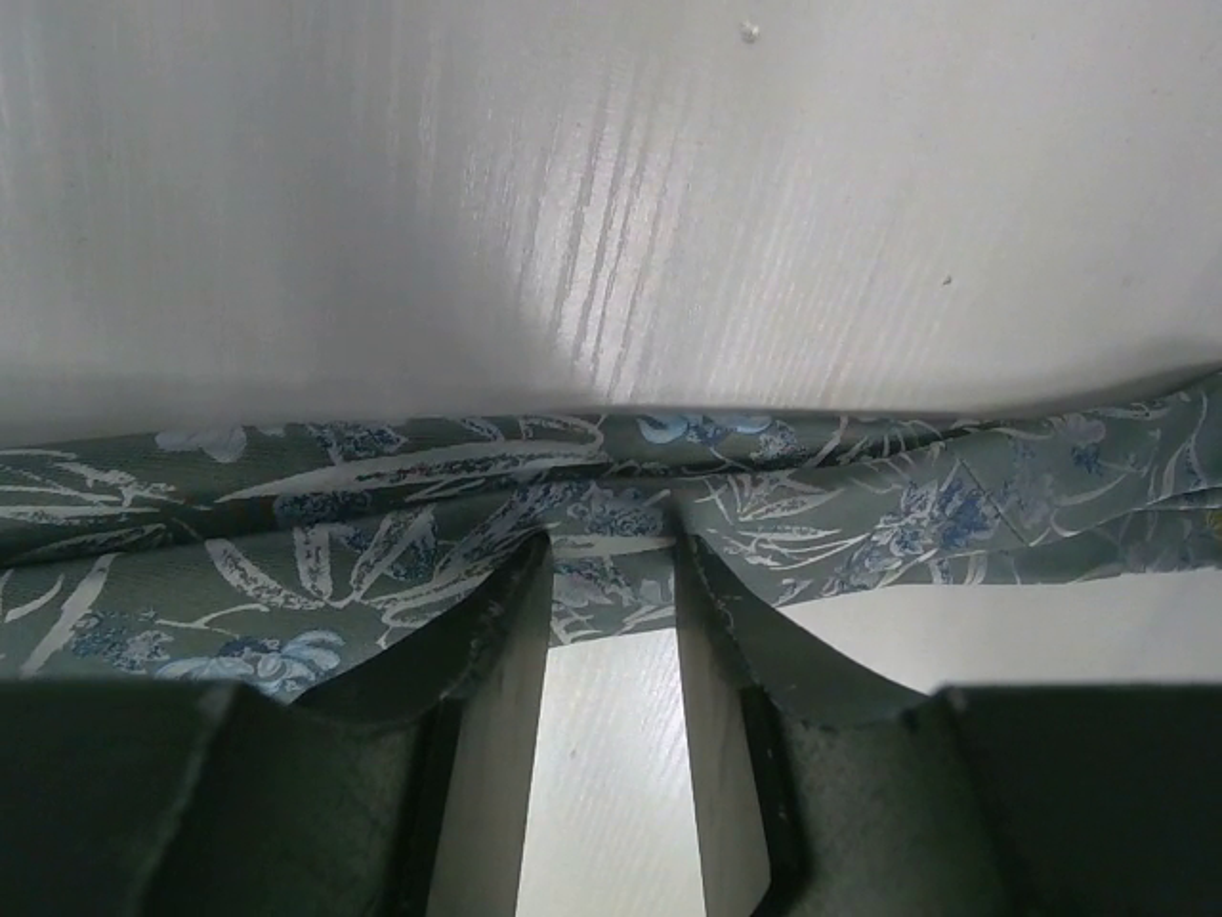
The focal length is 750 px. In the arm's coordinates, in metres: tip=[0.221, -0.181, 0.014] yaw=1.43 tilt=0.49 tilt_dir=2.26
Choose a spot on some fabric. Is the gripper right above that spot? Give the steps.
Fabric: pixel (264, 554)
Going straight down, the gripper lands at: (598, 551)
Offset right in the image: about -0.060 m
Offset up in the image: about 0.012 m
Image right, in the arm's axes = (cos(yaw), sin(yaw)) = (cos(1.43), sin(1.43)) = (0.140, 0.990)
Image up, in the arm's axes = (-sin(yaw), cos(yaw)) = (-0.990, 0.140)
Move = offset right * image right + offset up * image up = -0.060 * (0.140, 0.990) + 0.012 * (-0.990, 0.140) = (-0.020, -0.058) m
Target = tip + move = (0.221, -0.181) + (-0.020, -0.058) = (0.201, -0.239) m
Length of the move = sqrt((-0.020)^2 + (-0.058)^2) = 0.061 m
Lined up (within 0.02 m)? 0.061 >= 0.02, so no
